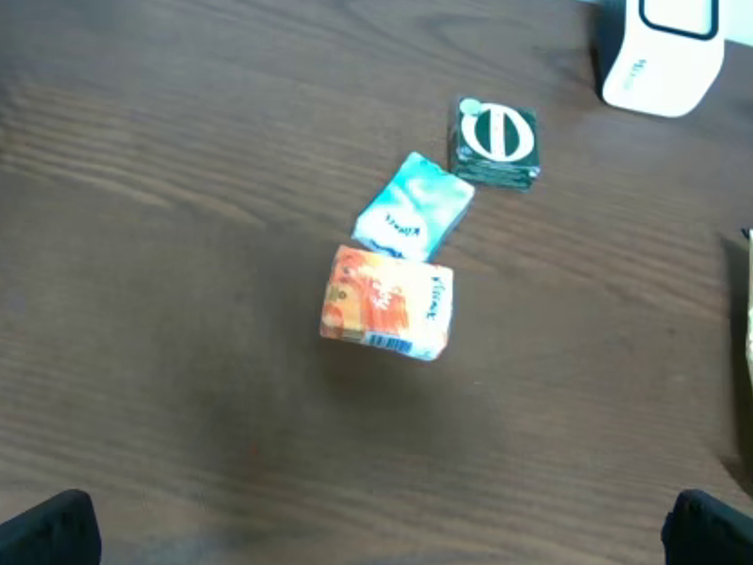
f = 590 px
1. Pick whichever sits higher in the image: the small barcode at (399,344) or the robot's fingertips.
the small barcode at (399,344)
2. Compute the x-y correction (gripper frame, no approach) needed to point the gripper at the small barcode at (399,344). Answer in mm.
13 mm to the right, 94 mm down
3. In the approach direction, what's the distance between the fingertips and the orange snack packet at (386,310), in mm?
239 mm
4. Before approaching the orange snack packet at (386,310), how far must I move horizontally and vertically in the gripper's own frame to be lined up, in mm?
5 mm to the right, 75 mm down
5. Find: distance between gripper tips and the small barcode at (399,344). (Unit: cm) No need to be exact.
25 cm
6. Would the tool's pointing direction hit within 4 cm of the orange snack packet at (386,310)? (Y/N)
N
